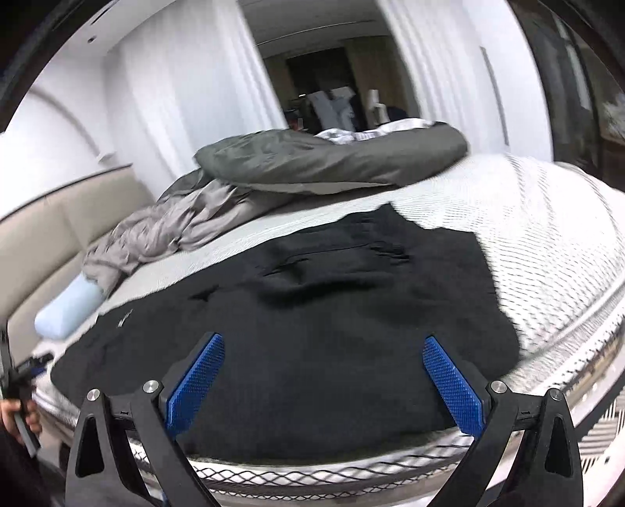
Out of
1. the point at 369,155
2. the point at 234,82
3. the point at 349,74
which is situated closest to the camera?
the point at 369,155

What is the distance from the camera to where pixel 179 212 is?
2.671 feet

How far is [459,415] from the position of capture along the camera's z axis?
0.066m

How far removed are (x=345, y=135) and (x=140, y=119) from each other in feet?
6.112

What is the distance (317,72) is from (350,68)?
62.2 centimetres

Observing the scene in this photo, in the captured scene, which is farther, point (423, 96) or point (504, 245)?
point (423, 96)

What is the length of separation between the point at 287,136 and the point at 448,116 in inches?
63.99

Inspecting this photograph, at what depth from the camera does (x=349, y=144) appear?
63.3 centimetres

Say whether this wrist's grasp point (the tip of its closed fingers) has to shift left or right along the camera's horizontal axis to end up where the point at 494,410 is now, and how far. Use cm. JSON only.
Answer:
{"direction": "right", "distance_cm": 5.4}

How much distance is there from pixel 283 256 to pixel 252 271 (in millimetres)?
72

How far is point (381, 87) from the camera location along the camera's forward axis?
339.8 centimetres

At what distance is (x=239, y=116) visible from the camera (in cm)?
158.5

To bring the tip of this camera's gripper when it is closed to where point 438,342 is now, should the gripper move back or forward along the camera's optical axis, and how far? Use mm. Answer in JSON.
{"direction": "back", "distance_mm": 31}

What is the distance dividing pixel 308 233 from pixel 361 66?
14.933ft

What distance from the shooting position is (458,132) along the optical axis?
2.253 feet

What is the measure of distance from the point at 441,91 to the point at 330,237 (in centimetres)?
209.4

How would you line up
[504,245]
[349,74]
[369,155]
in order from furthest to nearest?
1. [349,74]
2. [369,155]
3. [504,245]

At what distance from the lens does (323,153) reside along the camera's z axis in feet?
2.075

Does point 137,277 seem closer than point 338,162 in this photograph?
No

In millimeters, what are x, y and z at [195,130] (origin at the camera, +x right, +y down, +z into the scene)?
(-1064, -1166, 1594)

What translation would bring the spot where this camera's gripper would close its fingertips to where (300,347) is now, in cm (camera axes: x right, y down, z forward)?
(-1.7, 2.4, 4.6)

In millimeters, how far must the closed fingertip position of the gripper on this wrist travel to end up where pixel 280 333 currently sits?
75

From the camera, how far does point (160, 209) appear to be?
1.036 m

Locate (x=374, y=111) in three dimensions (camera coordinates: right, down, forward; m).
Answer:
(0.665, -1.925, 2.452)

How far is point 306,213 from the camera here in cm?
68.6

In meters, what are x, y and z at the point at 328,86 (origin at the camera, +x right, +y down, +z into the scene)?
(0.136, -3.153, 3.294)

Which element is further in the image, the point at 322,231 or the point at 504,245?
the point at 322,231
